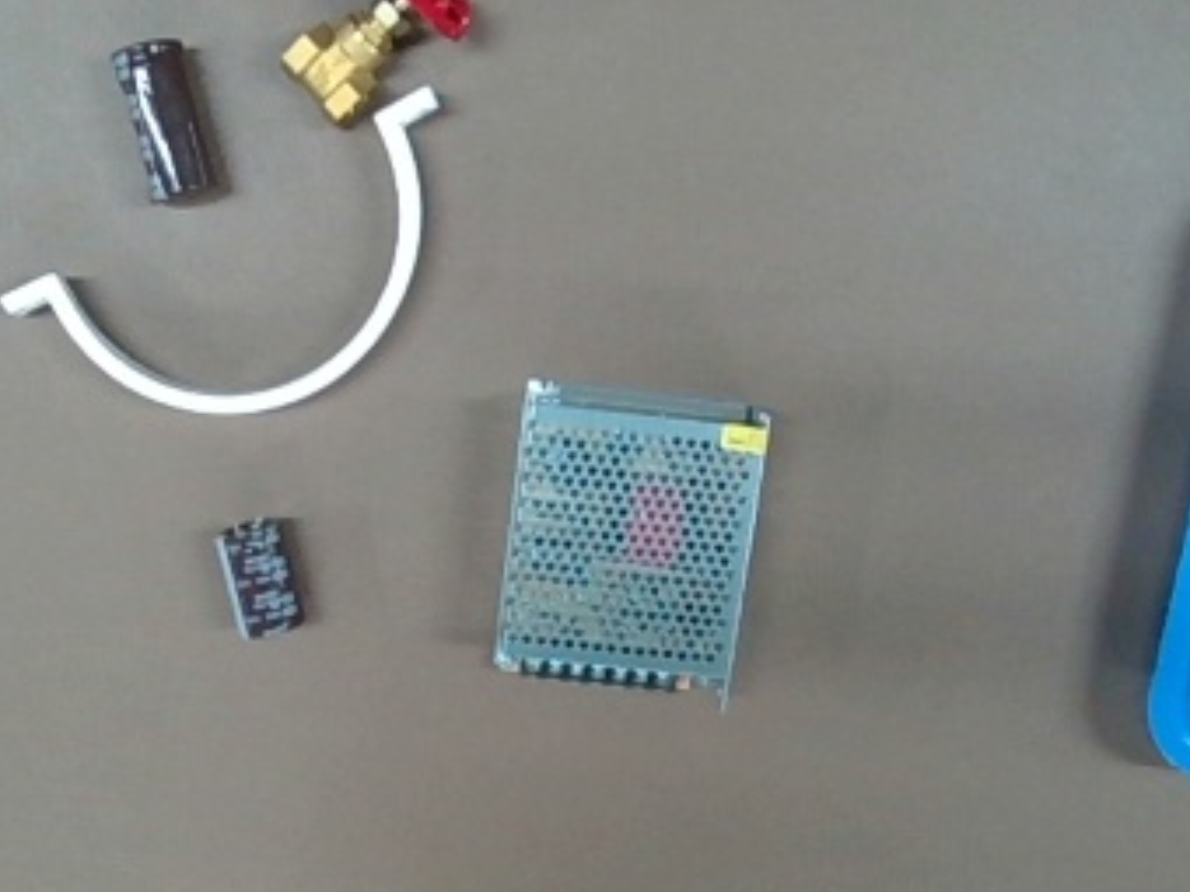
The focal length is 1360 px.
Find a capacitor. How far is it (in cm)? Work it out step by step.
Pixel: (166, 117)
Edges: (147, 43), (190, 201)
Size in pixels = sqrt((190 - 147)**2 + (201 - 43)**2) = 164 px
Actual size ~ 6.4 cm
Depth = focal length * actual size / size in pixels = 1360 * 6.4 / 164 = 53.1 cm
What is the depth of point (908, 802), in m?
0.630
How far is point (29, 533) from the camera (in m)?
0.602
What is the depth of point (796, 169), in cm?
57.4
